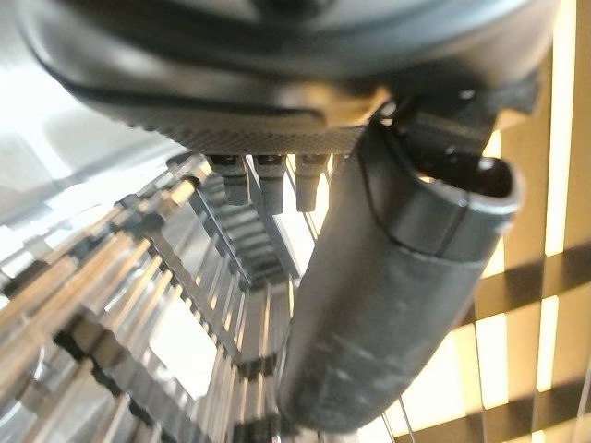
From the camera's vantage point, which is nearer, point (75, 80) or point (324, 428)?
point (75, 80)

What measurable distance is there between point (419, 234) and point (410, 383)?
0.124 ft

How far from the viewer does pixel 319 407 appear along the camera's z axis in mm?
69

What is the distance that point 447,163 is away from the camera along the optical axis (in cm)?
5.5

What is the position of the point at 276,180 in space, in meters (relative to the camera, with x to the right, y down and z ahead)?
(-0.018, -0.029, 0.155)

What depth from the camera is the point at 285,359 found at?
0.074 m

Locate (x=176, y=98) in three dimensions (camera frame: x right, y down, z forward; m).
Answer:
(-0.025, -0.025, 0.053)

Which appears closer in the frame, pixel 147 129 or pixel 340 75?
pixel 340 75

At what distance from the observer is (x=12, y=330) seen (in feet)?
0.331

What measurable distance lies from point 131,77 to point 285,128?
0.029 metres

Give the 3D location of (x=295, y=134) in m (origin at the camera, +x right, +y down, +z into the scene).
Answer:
(-0.003, -0.026, 0.073)

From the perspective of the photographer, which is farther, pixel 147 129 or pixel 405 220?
pixel 147 129

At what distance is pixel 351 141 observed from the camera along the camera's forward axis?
79 millimetres

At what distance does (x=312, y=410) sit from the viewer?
0.070 m

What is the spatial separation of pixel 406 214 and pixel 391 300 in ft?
0.055

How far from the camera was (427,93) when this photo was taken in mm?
48

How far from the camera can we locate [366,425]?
2.96 inches

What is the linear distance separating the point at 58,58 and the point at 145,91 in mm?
13

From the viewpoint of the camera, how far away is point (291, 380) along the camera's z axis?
0.234ft

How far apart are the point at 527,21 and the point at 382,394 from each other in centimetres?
7.3
